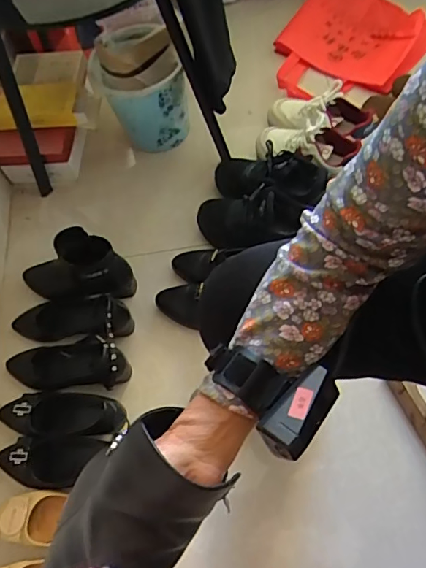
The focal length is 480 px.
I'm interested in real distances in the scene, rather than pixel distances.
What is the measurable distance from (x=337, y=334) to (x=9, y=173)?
0.993m

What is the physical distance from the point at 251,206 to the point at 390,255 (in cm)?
55.7

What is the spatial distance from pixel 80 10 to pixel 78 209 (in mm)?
477

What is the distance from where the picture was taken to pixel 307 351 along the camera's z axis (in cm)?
37.5

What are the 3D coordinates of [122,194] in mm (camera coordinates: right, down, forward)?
(-213, -210, 1158)

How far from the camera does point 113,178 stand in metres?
1.150

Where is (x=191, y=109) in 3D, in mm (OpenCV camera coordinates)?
(-48, -389, 1100)

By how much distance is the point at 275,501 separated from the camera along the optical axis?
2.633ft

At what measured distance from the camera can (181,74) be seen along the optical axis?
3.279 feet

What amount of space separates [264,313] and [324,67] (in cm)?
104.2

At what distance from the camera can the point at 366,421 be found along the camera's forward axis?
82.0 centimetres

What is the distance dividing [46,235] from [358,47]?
90.0 cm

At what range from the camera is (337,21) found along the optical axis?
50.35 inches

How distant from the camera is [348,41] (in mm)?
1262

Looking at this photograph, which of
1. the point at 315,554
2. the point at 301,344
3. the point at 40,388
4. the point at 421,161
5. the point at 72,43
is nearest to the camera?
the point at 421,161

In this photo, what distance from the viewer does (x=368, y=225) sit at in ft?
1.107

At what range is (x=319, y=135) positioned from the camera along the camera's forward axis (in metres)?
1.010

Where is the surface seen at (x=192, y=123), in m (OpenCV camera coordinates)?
(-0.046, -0.368, 1.124)

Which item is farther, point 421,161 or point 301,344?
point 301,344

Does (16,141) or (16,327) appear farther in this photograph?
(16,141)

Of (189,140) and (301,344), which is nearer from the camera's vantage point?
(301,344)

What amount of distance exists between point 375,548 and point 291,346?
1.899ft

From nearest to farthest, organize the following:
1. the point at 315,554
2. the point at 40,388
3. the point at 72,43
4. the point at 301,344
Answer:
the point at 301,344, the point at 315,554, the point at 40,388, the point at 72,43
